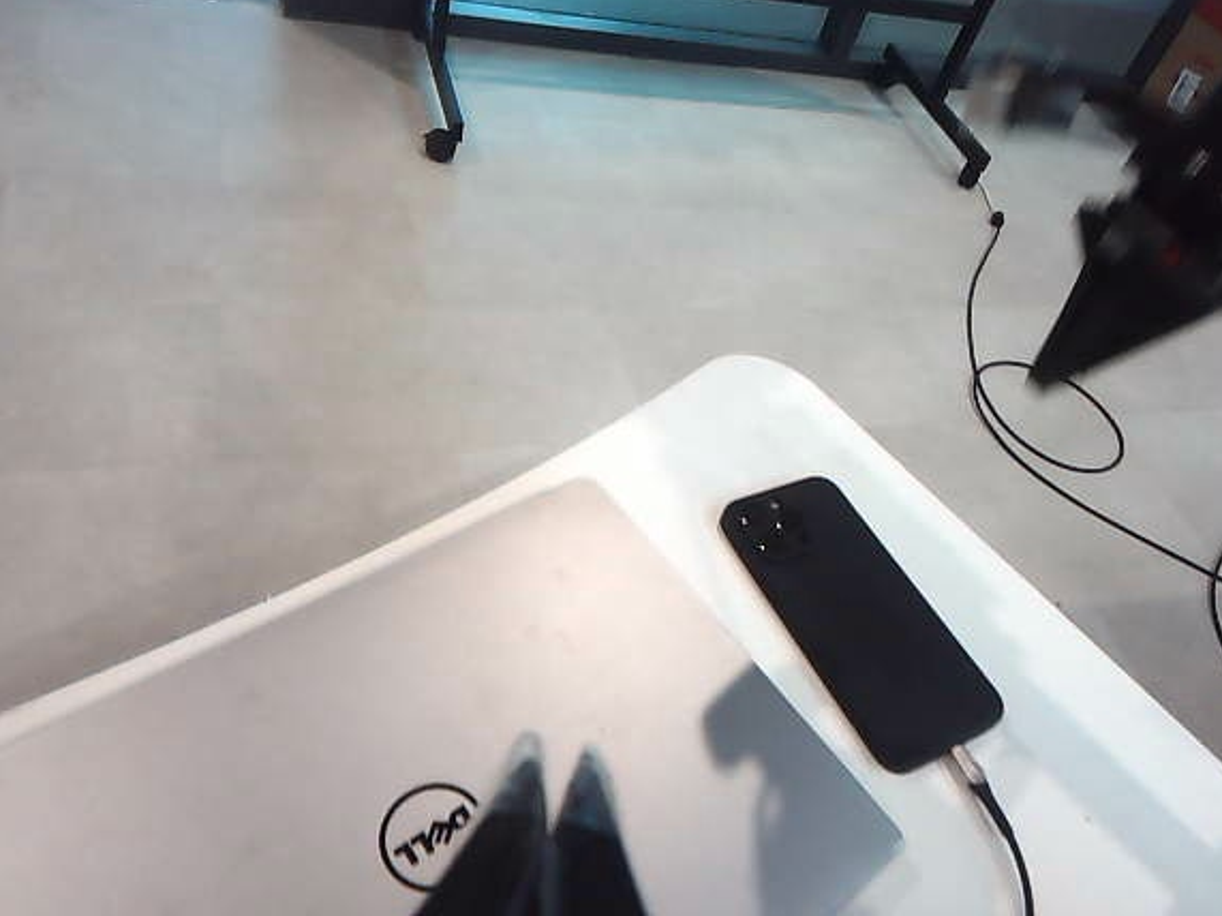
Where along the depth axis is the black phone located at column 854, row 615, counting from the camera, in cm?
49.4 cm
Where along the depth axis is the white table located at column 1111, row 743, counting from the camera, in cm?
49.8 cm
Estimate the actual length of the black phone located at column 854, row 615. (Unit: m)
0.163 m
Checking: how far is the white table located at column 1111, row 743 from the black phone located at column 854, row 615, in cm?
14.7 cm
